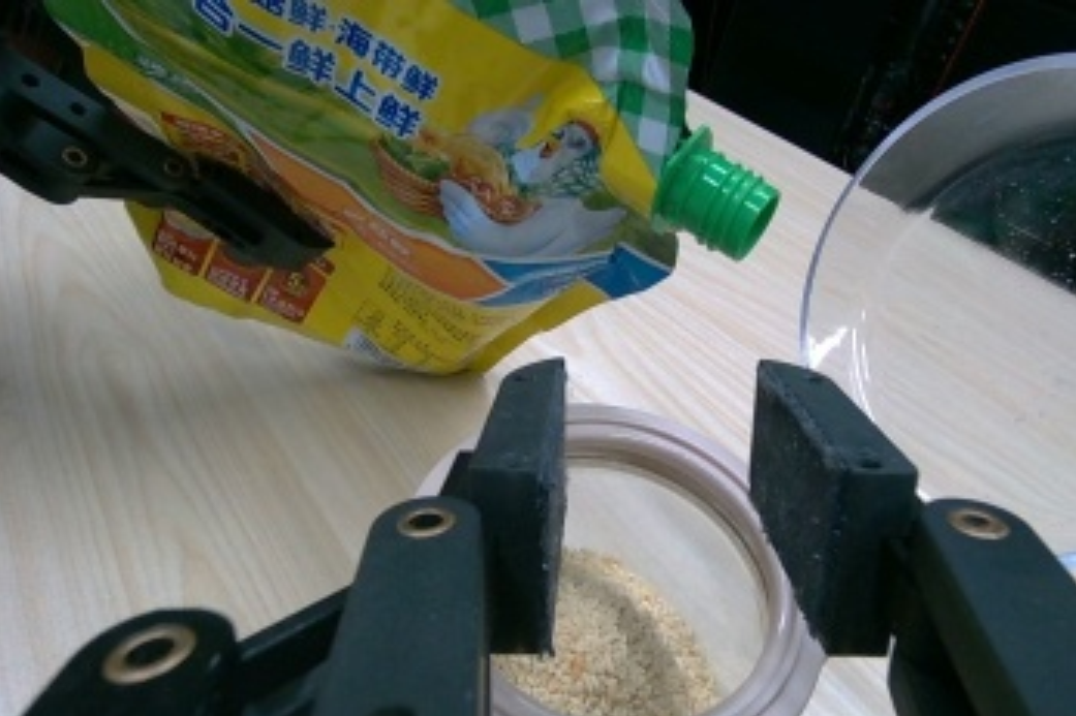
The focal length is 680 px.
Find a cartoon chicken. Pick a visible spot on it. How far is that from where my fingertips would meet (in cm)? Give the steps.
Where the fingertips would meet: at (656, 411), depth ≈ 11.2 cm
Cartoon chicken: at (556, 165), depth ≈ 13.6 cm
Ahead = object depth - fingertip depth = 13.6 - 11.2 = 2.4 cm
Right of the fingertips ≈ -1.8 cm
Down from the fingertips ≈ -4.8 cm
Distance = √(ahead² + right² + down²) = √(2.4² + (-1.8)² + (-4.8)²) = 5.7 cm
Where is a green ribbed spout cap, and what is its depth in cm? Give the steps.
Location: (717, 203)
Edges: (668, 164), (757, 241)
Span in the image = √((757 - 668)² + (241 - 164)²) = 118 px
Actual span ≈ 2.2 cm
Distance from the camera = focal length × actual span / span in the image = 680 × 2.2 / 118 = 12.7 cm
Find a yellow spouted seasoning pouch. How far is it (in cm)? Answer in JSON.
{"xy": [460, 128], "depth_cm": 13.9}
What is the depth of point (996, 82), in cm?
10.9
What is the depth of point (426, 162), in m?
0.148
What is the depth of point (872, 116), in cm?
181.4
